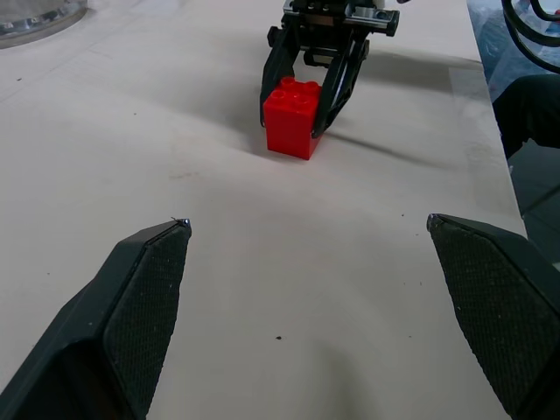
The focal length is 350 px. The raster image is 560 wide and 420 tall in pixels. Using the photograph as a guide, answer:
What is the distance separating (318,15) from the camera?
22.6cm

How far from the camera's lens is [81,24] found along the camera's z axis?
409mm

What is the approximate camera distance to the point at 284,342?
0.475 feet

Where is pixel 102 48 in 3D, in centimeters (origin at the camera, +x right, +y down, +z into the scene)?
(-18.7, -17.1, 36.2)

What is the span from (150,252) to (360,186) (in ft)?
0.53

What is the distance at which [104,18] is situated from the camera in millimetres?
420

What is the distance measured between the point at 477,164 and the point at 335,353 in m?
0.17

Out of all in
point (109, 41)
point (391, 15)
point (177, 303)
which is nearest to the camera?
point (177, 303)

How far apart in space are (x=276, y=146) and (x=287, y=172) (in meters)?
0.02

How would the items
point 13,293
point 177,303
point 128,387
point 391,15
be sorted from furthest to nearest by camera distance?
1. point 391,15
2. point 13,293
3. point 177,303
4. point 128,387

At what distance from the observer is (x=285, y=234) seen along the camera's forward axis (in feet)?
0.61

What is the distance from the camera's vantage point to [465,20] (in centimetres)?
44.7

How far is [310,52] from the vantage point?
0.839 feet

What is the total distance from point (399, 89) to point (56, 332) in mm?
311

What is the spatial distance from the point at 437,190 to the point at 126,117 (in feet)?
0.76

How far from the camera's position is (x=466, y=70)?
1.097 ft

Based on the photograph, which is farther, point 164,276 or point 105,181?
point 105,181

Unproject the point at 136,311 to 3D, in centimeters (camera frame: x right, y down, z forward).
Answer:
(-2.8, 2.0, 6.7)

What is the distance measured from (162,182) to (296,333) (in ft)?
0.42

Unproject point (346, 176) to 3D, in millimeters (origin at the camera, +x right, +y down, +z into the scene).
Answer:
(43, -22, 221)

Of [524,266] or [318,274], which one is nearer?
[524,266]

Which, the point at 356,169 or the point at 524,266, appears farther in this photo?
the point at 356,169

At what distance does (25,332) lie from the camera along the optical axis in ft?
0.48
